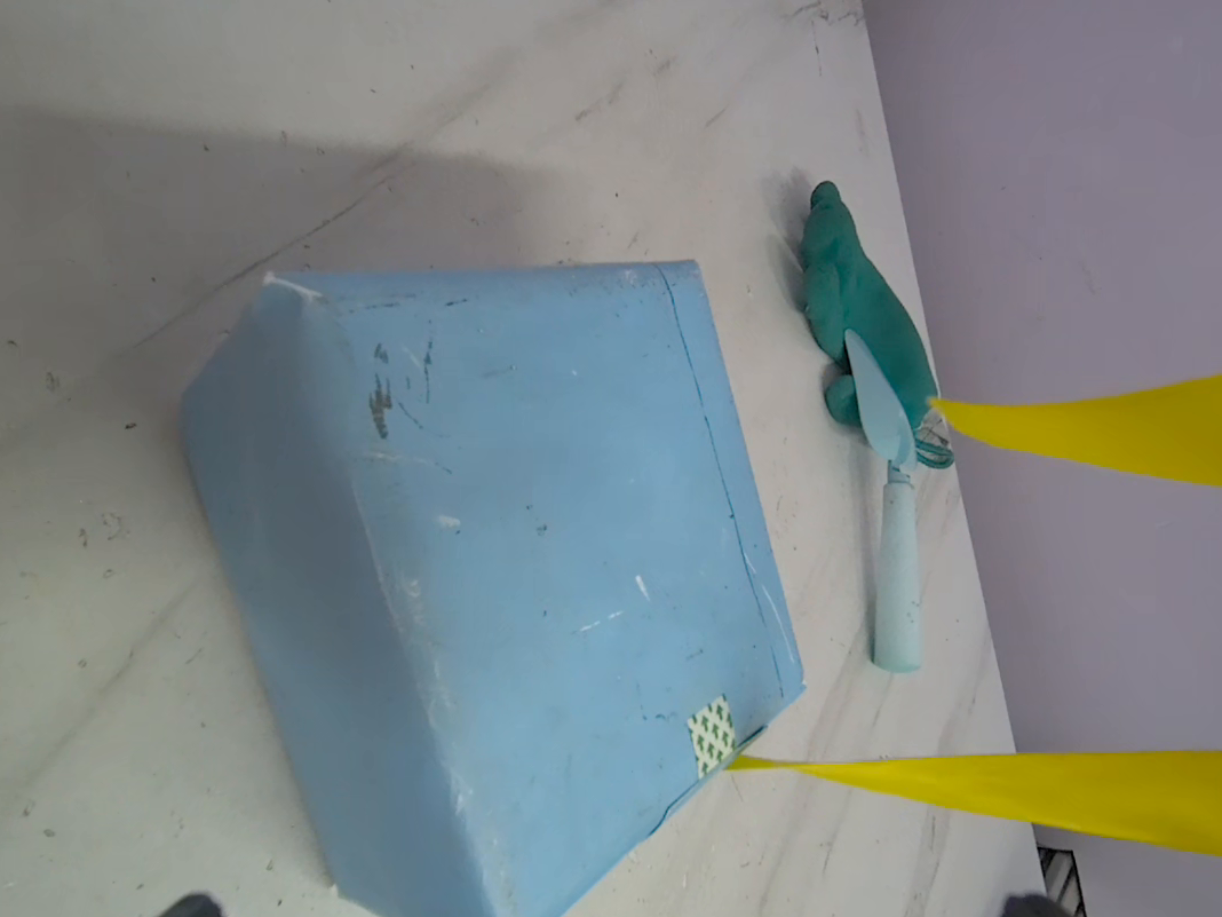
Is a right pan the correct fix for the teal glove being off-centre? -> Yes
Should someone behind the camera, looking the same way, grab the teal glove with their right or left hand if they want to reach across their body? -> Left
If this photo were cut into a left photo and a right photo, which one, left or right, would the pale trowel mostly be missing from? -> Left
